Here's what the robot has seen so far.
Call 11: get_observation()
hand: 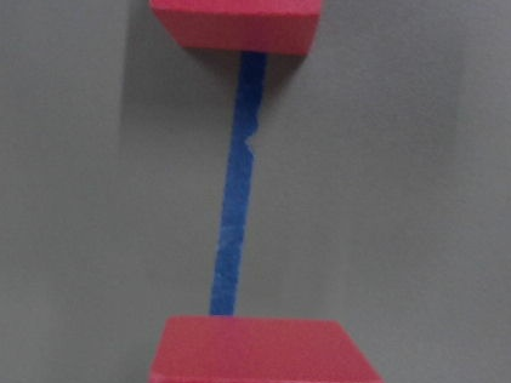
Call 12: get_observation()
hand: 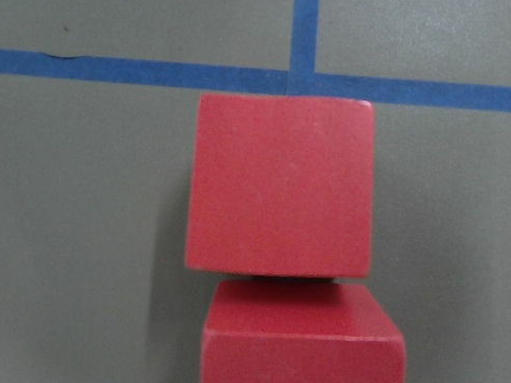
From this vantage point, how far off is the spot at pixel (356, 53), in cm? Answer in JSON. {"answer_cm": 18.6}
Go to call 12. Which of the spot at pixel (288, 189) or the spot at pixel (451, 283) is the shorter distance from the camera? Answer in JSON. {"answer": "spot at pixel (288, 189)"}
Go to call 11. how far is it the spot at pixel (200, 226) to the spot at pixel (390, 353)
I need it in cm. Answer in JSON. {"answer_cm": 8.7}
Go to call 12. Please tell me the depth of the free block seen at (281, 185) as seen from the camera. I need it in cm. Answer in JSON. {"answer_cm": 13.1}
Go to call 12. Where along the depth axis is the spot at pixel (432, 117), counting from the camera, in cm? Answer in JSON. {"answer_cm": 18.3}
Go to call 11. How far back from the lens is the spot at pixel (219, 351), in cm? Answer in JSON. {"answer_cm": 12.9}
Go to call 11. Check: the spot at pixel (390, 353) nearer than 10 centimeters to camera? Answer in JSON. {"answer": false}
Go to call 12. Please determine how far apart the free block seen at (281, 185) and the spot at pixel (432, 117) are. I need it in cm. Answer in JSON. {"answer_cm": 8.5}
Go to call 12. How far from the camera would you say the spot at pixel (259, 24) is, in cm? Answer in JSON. {"answer_cm": 18.8}
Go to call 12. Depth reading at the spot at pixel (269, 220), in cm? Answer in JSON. {"answer_cm": 13.0}
